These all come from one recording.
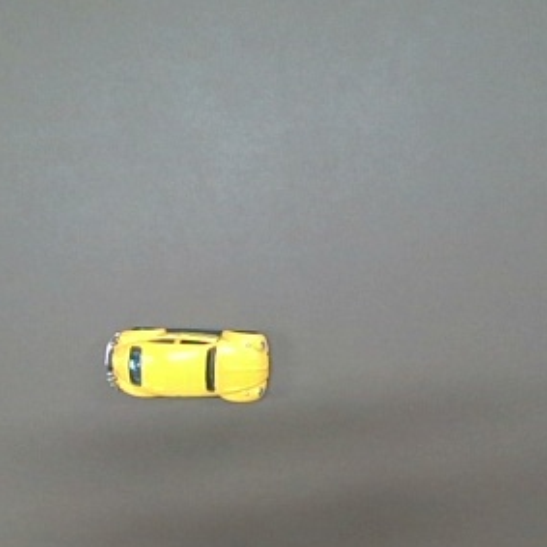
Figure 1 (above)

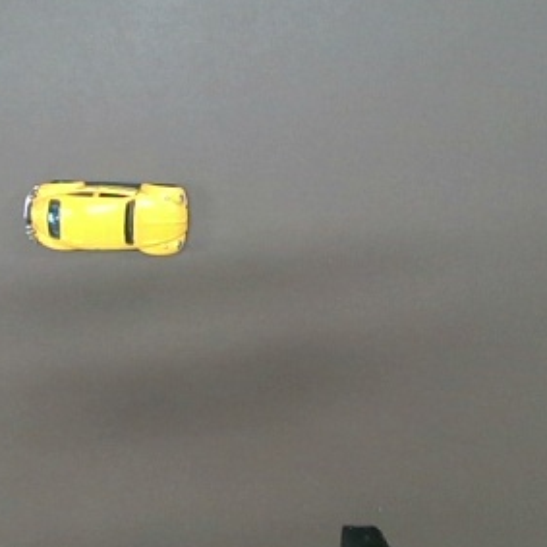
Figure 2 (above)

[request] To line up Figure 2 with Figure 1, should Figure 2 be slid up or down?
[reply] Down.
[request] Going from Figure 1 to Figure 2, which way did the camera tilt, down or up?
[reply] Down.
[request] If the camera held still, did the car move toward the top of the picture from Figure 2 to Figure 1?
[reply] No.
